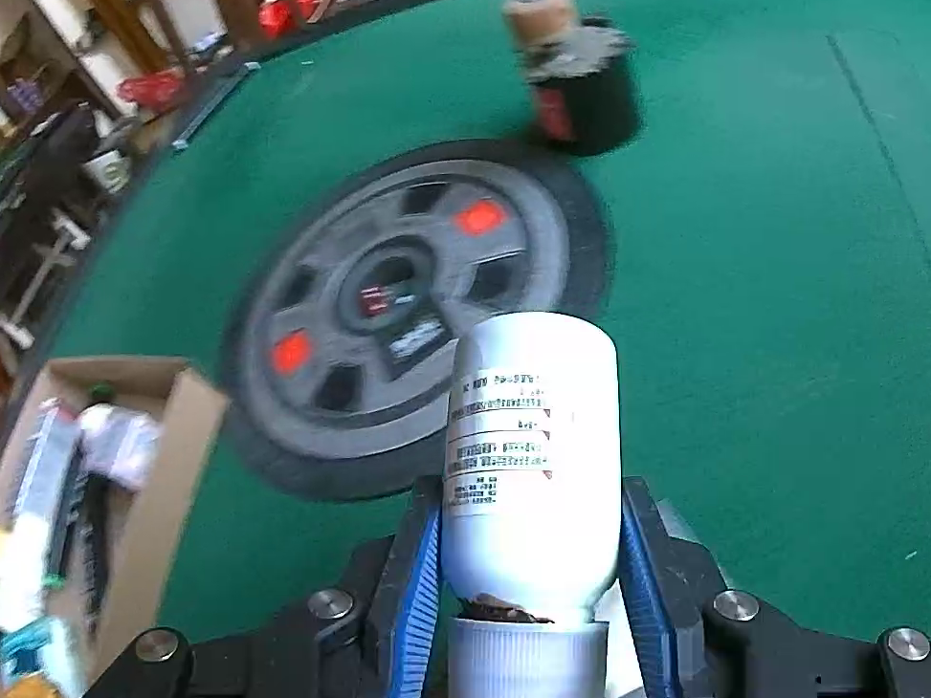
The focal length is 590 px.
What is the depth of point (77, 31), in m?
2.005
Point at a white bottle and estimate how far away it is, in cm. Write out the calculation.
Location: (531, 454)
Edges: (444, 523), (618, 531)
Apparent size = sqrt((618 - 444)^2 + (531 - 523)^2) = 174 px
Actual size ≈ 3.1 cm
Depth = focal length * actual size / apparent size = 590 * 3.1 / 174 = 10.5 cm
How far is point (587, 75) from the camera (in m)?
0.273
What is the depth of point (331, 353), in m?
0.290
